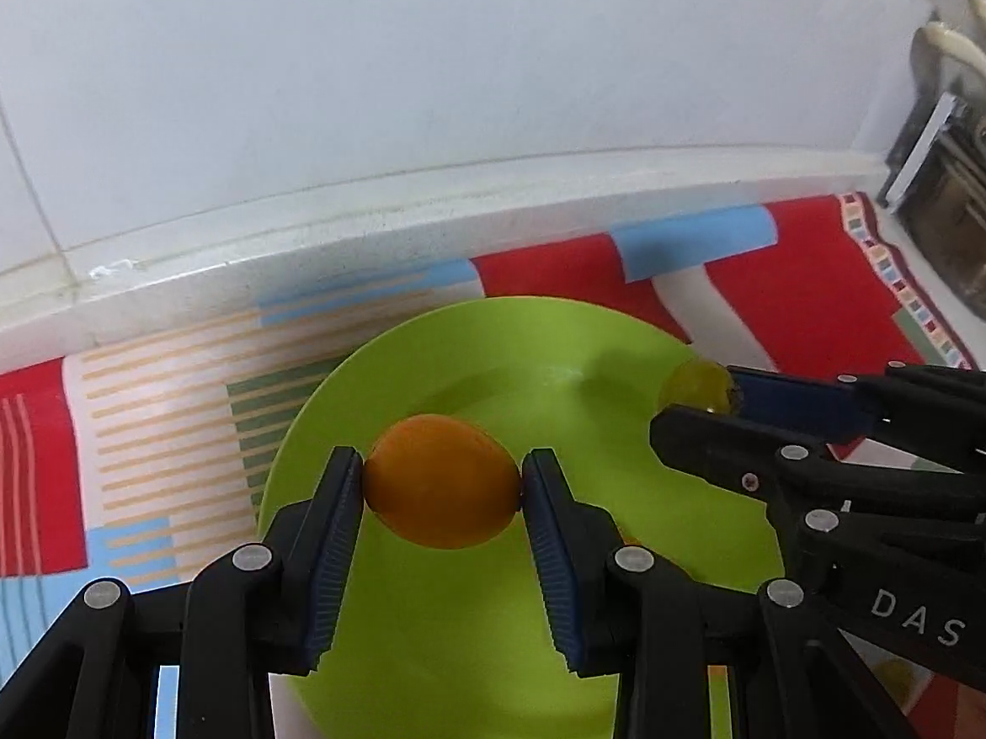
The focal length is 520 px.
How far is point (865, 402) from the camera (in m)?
0.109
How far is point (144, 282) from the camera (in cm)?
19.6
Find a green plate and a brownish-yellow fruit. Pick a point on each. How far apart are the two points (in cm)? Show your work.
Green plate: at (440, 688), depth ≈ 14.1 cm
Brownish-yellow fruit: at (440, 482), depth ≈ 10.6 cm
Offset across the image ≈ 8.6 cm
Depth offset = 14.1 − 10.6 = 3.5 cm
Distance = √(offset across the image² + depth offset²) = √(8.6² + 3.5²) = 9.3 cm
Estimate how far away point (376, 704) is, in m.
0.131
